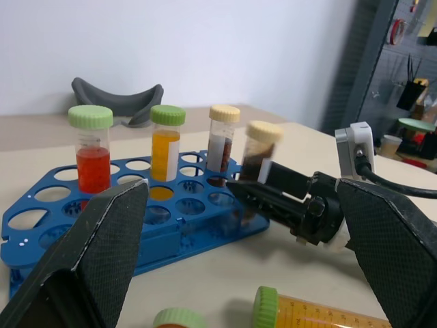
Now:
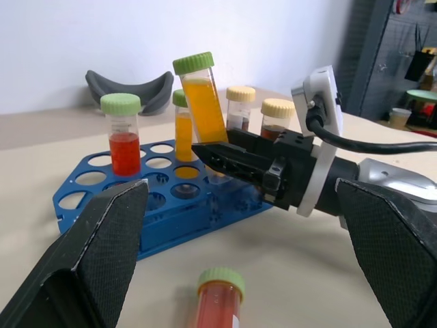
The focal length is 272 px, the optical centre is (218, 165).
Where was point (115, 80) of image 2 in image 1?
[104, 90]
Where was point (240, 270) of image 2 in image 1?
[206, 309]
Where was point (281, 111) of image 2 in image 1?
[266, 135]
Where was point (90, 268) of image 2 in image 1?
on the gripper
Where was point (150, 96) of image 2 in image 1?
[138, 107]
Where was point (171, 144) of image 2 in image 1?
[149, 161]
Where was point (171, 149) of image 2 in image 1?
[148, 166]
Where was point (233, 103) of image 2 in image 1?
[217, 123]
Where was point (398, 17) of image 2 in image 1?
[391, 47]
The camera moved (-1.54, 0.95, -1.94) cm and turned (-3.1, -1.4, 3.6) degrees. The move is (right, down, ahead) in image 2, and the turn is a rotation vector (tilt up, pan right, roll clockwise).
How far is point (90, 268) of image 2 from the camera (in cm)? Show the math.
In image 1: it moves with the camera, so can't triangulate
Depth by eye ≈ 6.0 cm
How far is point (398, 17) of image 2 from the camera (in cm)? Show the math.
In image 1: (391, 47)
Lens distortion: small
With the camera's turn undone = (391, 47) rotated by (3.1, 1.4, -3.6) degrees = (397, 16)
Shift in x = 397 − 398 = -1 px, too small to triangulate
Depth by eye ≈ 111.4 cm
